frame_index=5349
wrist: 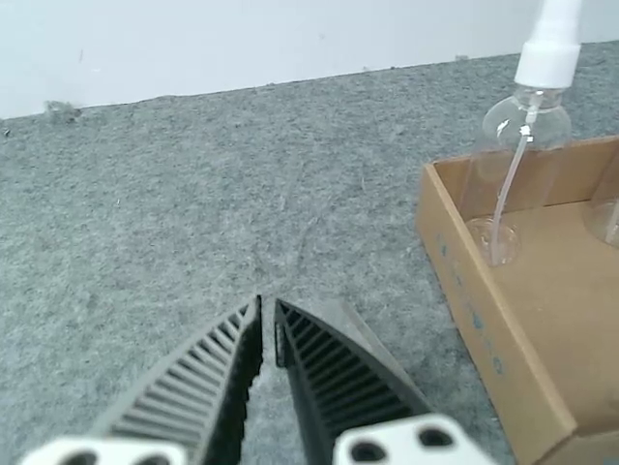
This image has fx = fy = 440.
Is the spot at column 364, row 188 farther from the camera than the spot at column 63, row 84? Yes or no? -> no
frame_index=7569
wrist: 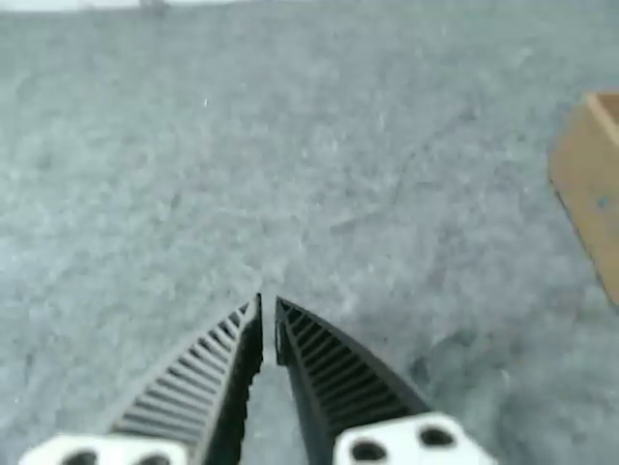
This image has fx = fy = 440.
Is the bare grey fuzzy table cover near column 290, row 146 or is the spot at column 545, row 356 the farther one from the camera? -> the bare grey fuzzy table cover near column 290, row 146
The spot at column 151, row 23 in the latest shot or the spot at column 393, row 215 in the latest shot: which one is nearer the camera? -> the spot at column 393, row 215 in the latest shot
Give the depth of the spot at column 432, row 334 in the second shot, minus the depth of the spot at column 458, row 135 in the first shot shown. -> -24.5 cm
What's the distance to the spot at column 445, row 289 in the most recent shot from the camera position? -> 19.6 cm
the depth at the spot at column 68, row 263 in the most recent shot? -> 22.2 cm
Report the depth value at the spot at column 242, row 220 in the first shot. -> 37.6 cm
